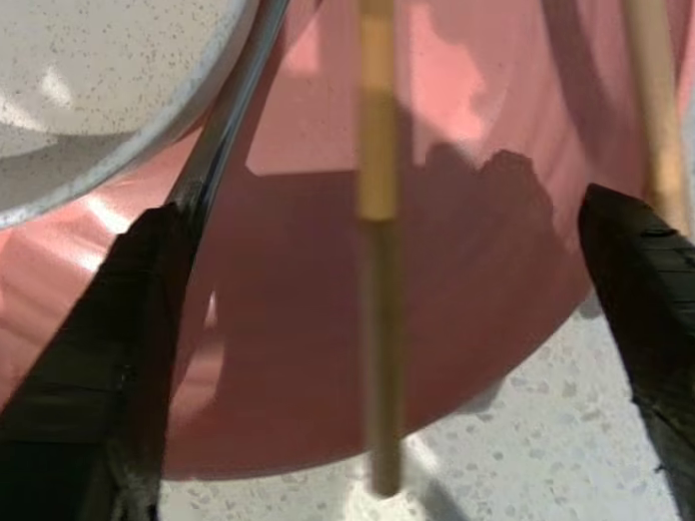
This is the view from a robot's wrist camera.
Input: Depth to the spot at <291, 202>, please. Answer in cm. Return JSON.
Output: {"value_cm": 15.2}
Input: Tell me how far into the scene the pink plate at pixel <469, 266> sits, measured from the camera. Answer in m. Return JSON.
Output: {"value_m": 0.151}
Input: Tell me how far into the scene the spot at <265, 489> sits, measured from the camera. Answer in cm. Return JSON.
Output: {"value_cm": 16.3}
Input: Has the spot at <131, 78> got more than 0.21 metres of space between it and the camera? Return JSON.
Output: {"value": false}
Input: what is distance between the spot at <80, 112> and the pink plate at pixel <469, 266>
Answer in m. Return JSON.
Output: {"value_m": 0.094}
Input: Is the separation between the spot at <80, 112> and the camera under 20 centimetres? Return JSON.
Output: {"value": true}
